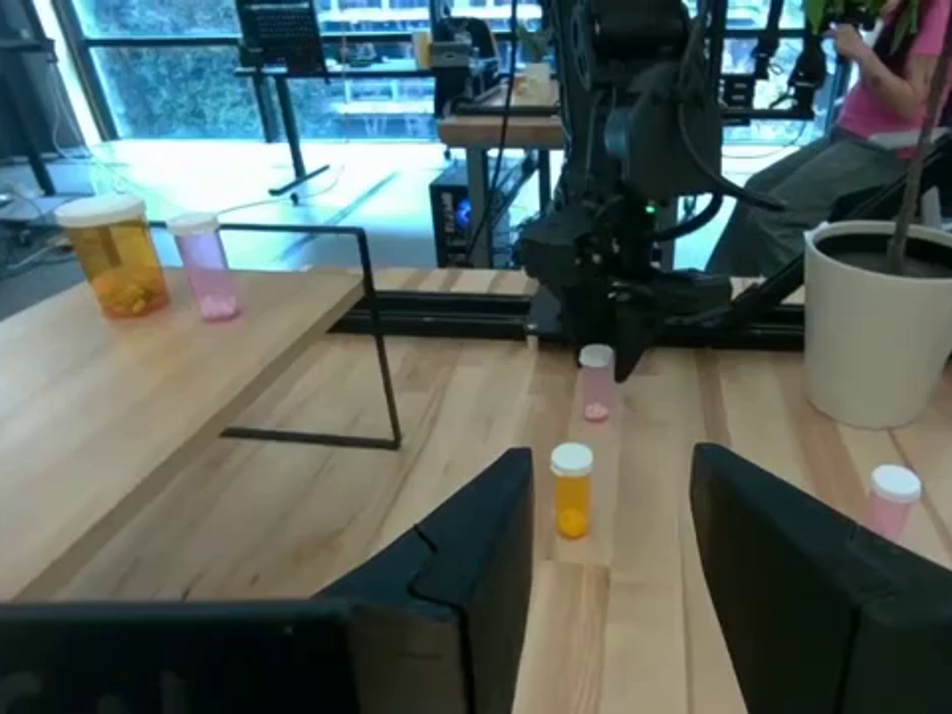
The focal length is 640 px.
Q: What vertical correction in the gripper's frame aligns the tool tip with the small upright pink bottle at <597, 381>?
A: Move the gripper 0.140m down.
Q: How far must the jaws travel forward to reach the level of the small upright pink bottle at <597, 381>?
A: I'd say 0.395m.
